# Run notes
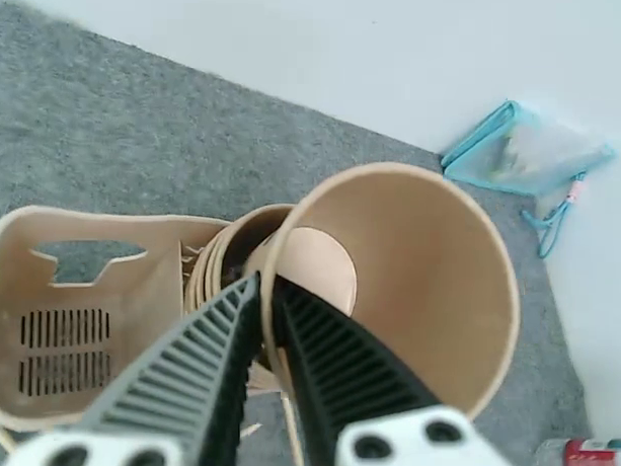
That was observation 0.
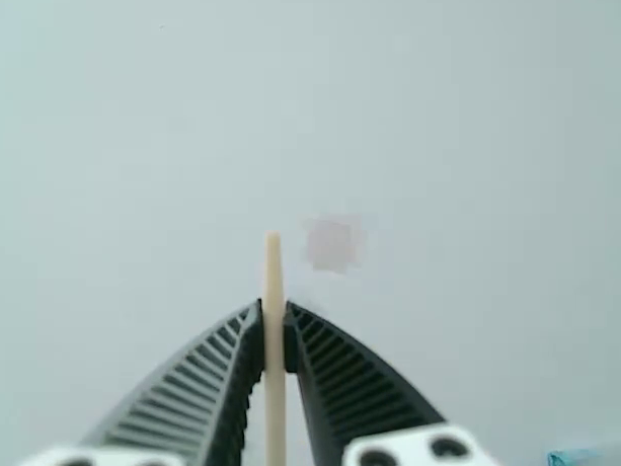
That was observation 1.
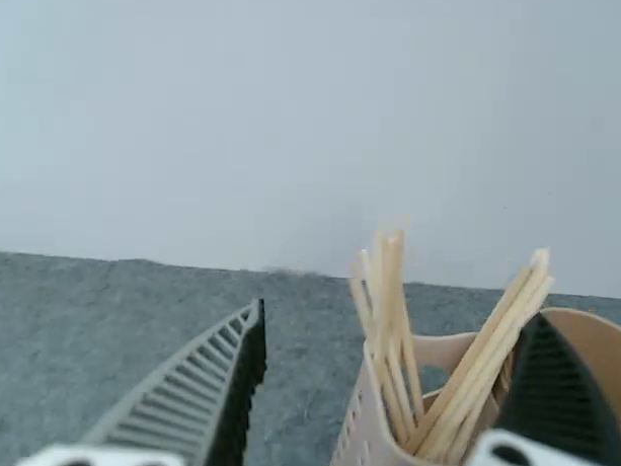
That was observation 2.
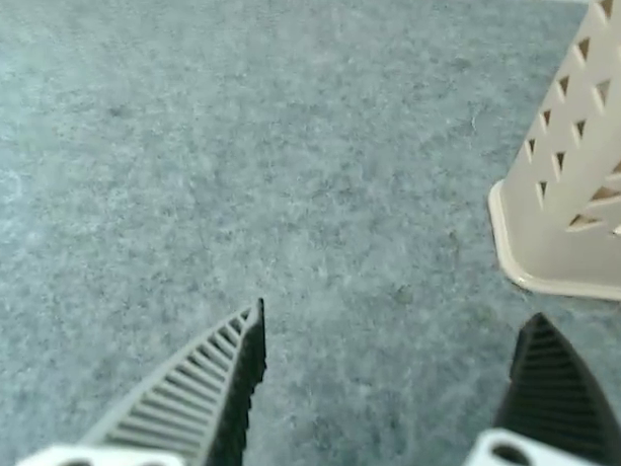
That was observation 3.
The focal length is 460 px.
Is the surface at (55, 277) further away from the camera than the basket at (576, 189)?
Yes
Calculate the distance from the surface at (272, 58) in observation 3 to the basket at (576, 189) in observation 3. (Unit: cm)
21.6
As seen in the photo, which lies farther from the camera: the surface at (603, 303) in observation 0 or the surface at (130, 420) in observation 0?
surface at (603, 303) in observation 0
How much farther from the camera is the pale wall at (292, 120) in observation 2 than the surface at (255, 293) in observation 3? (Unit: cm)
21.0
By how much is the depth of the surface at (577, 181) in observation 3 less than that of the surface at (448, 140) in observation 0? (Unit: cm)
44.2
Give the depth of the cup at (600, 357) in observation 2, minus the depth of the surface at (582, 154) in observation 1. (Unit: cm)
-27.1
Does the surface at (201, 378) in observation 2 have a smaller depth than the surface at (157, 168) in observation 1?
Yes
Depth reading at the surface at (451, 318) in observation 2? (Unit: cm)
46.6
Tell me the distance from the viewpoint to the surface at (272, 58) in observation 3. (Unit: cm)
30.9
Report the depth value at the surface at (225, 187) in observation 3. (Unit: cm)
23.9
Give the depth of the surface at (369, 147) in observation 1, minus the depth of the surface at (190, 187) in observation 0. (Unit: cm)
6.6
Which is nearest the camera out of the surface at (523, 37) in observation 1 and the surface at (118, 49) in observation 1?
surface at (118, 49) in observation 1
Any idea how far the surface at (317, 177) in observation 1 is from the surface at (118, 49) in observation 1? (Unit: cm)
21.8
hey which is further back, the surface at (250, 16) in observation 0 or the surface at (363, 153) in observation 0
surface at (363, 153) in observation 0
